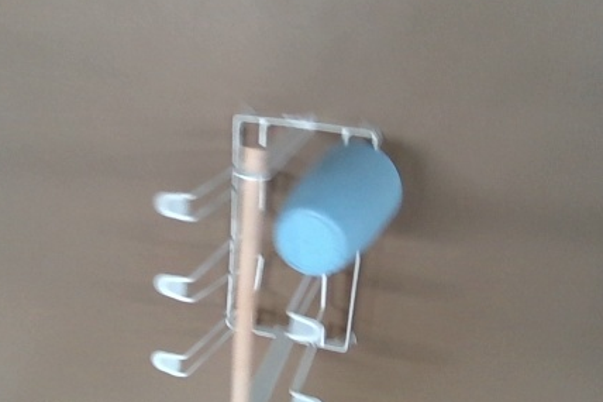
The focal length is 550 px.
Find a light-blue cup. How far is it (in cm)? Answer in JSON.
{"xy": [334, 215], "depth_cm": 36.5}
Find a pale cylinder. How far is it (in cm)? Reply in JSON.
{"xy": [252, 155], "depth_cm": 34.9}
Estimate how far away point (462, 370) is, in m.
0.551
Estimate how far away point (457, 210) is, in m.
0.497
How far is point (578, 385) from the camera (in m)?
0.521
